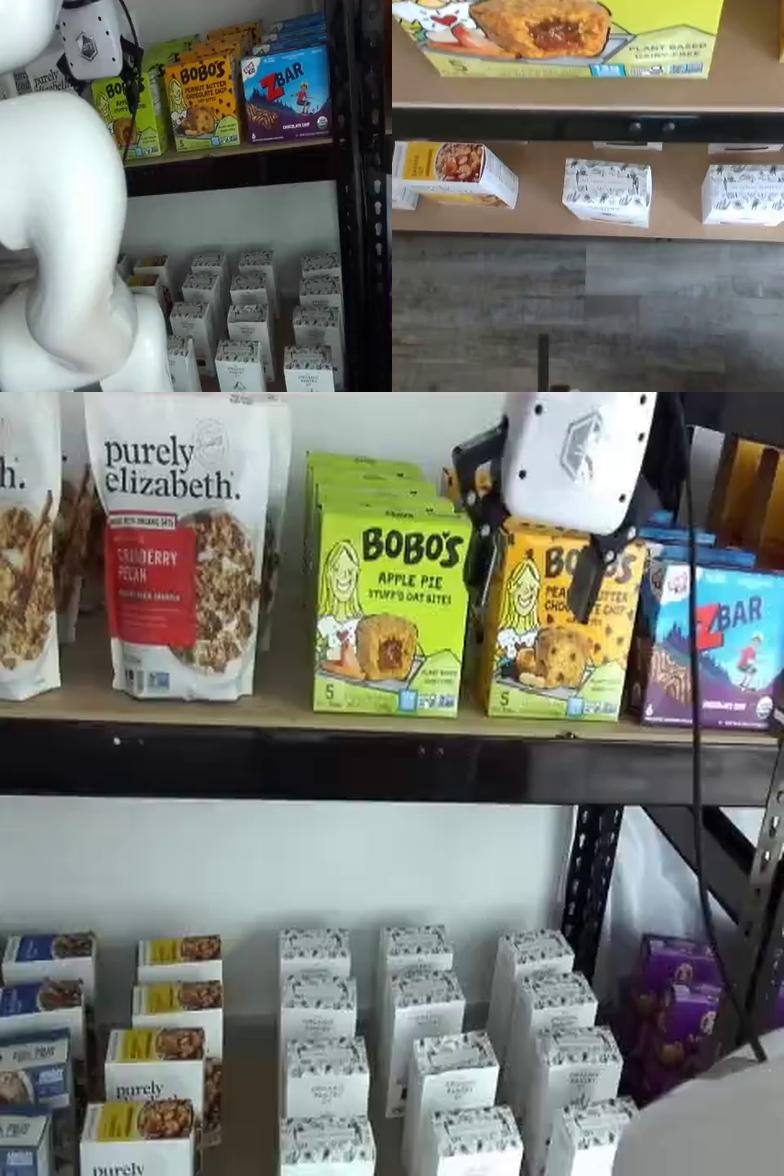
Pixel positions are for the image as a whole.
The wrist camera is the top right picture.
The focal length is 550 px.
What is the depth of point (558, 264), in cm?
102.0
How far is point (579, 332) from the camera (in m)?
0.989
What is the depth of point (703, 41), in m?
0.272
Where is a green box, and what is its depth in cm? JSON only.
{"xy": [562, 16], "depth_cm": 25.6}
